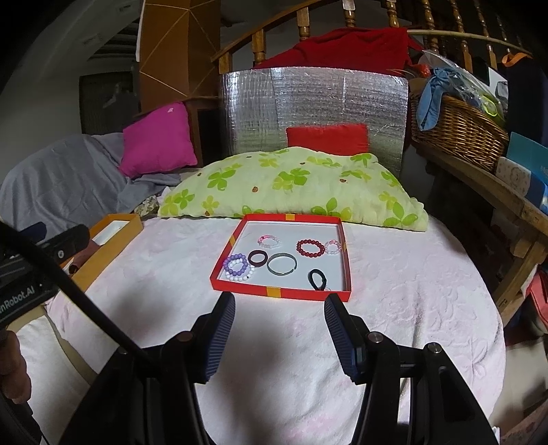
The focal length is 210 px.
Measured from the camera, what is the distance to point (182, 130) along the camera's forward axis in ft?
2.684

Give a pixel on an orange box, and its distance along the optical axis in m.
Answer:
(110, 245), 0.484 m

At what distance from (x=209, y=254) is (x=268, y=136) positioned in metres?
0.850

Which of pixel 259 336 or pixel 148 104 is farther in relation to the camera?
pixel 148 104

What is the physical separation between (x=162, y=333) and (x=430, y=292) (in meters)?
0.548

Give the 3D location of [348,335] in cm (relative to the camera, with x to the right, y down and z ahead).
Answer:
(3.0, 4.0, 7.9)

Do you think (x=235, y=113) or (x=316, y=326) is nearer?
(x=316, y=326)

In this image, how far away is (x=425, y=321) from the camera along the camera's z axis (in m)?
0.305

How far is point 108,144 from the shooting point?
2.436 ft

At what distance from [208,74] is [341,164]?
0.935 m

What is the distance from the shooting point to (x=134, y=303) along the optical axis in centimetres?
36.6

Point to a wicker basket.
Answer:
[459, 132]

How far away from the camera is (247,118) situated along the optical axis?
1.031m

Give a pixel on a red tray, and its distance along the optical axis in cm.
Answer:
(284, 293), 37.1 cm

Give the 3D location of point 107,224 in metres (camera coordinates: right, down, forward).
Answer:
(-0.650, -0.063, 0.608)

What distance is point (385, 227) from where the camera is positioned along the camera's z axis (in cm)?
57.8

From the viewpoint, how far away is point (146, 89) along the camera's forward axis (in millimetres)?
796

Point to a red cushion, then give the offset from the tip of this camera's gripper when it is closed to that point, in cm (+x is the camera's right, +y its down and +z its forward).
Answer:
[327, 139], offset (24.6, -54.3, 80.8)

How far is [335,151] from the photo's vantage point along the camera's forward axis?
94.5cm

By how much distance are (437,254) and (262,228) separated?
0.507 metres

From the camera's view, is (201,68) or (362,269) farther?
(201,68)

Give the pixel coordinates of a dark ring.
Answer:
(258, 257)

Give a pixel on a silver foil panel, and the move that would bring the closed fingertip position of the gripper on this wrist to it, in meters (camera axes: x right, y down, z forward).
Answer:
[315, 110], offset (0.194, -0.712, 0.792)
